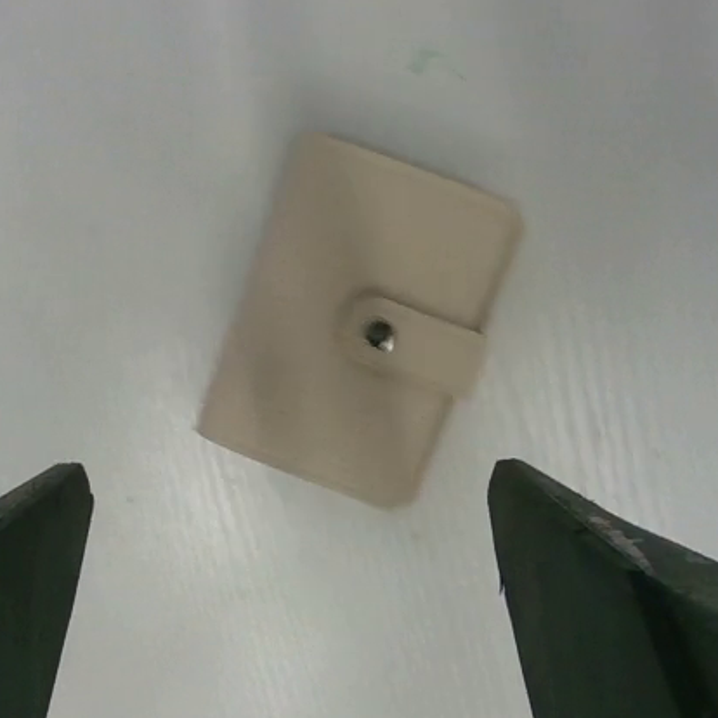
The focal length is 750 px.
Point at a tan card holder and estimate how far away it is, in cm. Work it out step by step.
Location: (354, 342)
Edge pixels: (309, 479), (417, 168)
Size in the image = √((417 - 309)² + (479 - 168)²) = 329 px
Physical size ≈ 11.0 cm
Distance = focal length · physical size / size in the image = 750 · 11.0 / 329 = 25.1 cm
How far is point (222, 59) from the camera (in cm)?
24.8
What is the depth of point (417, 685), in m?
0.265
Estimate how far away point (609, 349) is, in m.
0.246
